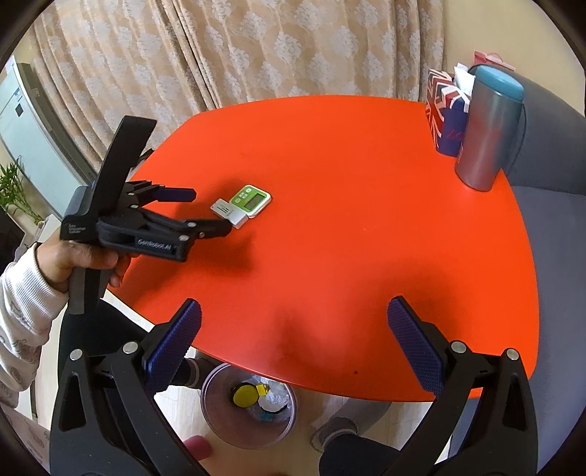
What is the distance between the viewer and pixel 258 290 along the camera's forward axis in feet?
0.69

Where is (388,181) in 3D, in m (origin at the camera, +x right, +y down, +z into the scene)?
(0.120, -0.071, 0.258)

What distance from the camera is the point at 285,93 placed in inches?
41.51

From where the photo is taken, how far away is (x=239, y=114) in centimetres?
46.6

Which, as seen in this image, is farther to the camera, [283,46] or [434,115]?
[283,46]

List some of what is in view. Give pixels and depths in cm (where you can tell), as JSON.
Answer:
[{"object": "white box", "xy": [229, 214]}, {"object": "teal lid", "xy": [500, 83]}, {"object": "clear trash bin", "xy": [220, 428]}, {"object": "Union Jack tissue box", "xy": [445, 114], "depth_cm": 21.8}, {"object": "grey chair", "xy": [549, 220]}, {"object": "shoe", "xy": [337, 430]}]

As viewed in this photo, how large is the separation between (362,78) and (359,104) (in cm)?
80.4

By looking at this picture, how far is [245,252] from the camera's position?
0.24m

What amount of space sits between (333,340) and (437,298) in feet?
0.34

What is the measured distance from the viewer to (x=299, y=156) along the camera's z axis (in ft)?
1.05

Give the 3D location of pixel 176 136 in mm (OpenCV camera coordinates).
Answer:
(-305, -264, 493)

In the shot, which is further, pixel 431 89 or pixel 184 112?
pixel 184 112

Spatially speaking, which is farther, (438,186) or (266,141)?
(266,141)

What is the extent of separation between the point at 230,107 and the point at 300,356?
593mm

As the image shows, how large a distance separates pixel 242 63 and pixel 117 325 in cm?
118.6

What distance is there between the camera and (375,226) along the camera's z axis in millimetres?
225

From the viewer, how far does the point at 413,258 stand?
7.74 inches

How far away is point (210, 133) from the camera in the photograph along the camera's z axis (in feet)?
1.45
